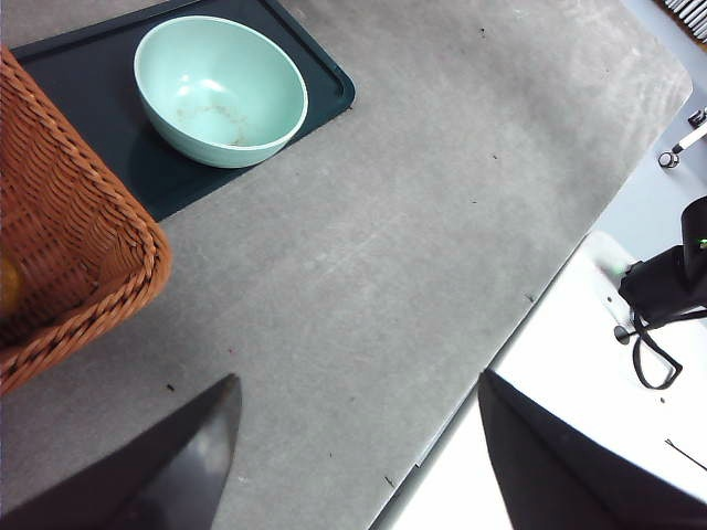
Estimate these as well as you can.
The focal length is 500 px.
Question: Is my hand nearer to the basket at x=92, y=254 or to the bowl at x=222, y=93?
Answer: The basket

Question: What forward advance puts the fingertips level with the tray at x=82, y=66? Give it in centimeters.
Answer: About 30.8 cm

Question: How far must I translate sideways so my jaws align with the tray at x=82, y=66? Give it in centimeters.
Answer: 21.4 cm left

Question: Vertically, in the gripper's view, how far is the tray at x=82, y=66 from the jaws' center line? Give it in centimeters.
Answer: 7.9 cm up

